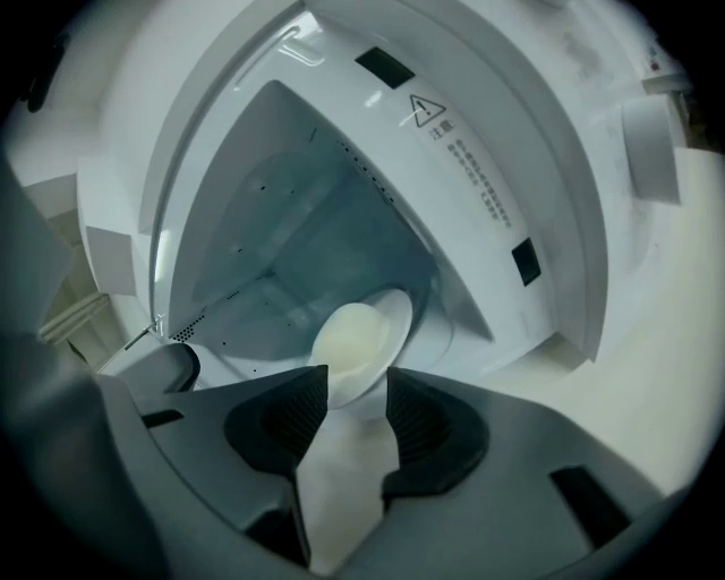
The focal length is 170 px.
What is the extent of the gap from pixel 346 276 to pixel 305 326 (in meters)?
0.146

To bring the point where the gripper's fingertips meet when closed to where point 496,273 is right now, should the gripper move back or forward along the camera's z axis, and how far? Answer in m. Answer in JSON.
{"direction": "back", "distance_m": 0.040}

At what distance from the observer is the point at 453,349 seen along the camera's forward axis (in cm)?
10.1

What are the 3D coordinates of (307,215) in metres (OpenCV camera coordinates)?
(-0.102, -0.132, 0.298)

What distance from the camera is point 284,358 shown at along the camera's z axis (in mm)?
284

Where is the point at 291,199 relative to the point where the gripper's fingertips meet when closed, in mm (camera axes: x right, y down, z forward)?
(-96, -180, 118)

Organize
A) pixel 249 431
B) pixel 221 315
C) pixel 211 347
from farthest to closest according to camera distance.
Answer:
1. pixel 221 315
2. pixel 211 347
3. pixel 249 431

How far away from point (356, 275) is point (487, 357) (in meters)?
0.297

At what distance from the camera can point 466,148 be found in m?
0.047

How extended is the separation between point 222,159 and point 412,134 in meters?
0.091

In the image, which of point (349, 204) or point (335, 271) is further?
point (335, 271)

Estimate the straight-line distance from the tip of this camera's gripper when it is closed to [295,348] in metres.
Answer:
0.250

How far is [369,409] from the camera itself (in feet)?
0.423

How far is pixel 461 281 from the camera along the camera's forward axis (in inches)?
2.84

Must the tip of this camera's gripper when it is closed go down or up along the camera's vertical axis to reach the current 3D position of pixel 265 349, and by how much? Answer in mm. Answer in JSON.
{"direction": "down", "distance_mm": 60}

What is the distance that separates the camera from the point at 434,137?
0.155 ft

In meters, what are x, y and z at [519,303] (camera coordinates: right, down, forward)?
(0.082, 0.009, 0.070)

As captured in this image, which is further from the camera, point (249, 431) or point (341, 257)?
point (341, 257)

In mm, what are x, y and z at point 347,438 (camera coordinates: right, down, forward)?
(-17, 171, 154)

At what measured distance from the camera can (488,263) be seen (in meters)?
0.065

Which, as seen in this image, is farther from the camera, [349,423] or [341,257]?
[341,257]

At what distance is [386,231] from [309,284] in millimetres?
213

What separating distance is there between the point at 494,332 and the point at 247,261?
1.113 feet

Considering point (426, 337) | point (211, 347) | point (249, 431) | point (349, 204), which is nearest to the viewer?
point (249, 431)

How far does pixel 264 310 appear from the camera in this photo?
0.324 m

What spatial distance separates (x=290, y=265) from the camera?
0.381 meters

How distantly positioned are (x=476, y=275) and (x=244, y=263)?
1.064ft
